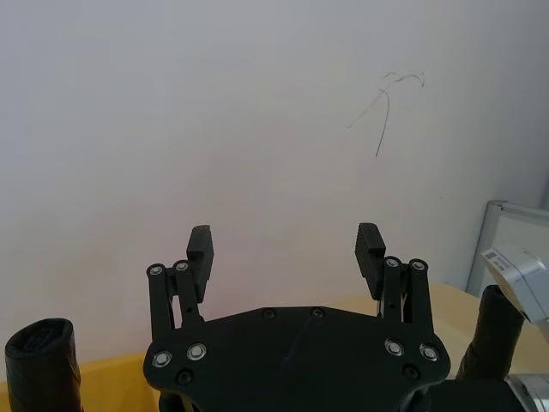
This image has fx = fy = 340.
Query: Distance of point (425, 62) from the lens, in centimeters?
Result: 56.0 cm
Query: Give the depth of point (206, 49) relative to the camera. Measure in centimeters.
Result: 38.1 cm
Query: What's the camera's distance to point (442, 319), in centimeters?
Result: 60.2 cm
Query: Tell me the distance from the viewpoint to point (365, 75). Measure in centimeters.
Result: 50.5 cm
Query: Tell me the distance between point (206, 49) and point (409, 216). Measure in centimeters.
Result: 48.8 cm
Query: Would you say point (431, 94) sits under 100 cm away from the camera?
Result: yes
